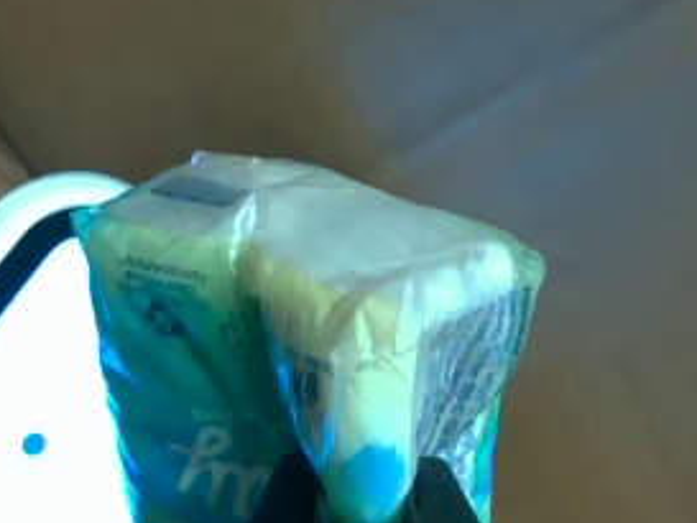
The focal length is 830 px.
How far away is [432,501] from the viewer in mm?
80

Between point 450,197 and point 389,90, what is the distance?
0.031 m

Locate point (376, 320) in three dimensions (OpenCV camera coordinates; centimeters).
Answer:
(0.3, 0.6, 8.4)

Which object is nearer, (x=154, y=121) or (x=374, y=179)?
(x=374, y=179)

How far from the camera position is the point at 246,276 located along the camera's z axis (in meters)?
0.094

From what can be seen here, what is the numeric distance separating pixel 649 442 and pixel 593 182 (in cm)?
7.2

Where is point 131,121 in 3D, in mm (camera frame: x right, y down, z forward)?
(-65, -43, 250)

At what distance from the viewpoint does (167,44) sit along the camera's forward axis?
23.0 centimetres

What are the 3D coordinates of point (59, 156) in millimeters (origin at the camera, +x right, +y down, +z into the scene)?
(-92, -34, 267)

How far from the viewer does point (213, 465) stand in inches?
4.09

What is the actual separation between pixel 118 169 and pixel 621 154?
157 mm

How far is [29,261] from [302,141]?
0.082m

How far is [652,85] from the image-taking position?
16.5cm

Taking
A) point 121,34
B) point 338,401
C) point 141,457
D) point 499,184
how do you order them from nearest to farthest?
point 338,401 → point 141,457 → point 499,184 → point 121,34

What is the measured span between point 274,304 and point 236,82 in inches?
5.73

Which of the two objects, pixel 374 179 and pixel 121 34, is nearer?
pixel 374 179

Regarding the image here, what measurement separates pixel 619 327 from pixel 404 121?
0.072m

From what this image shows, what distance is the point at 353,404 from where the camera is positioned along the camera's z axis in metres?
0.082

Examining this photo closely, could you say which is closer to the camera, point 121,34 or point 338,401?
point 338,401

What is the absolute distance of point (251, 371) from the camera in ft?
0.317

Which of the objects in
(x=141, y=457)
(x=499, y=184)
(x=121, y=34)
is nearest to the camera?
(x=141, y=457)

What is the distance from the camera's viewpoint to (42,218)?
0.540 feet

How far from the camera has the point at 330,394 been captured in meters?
0.083
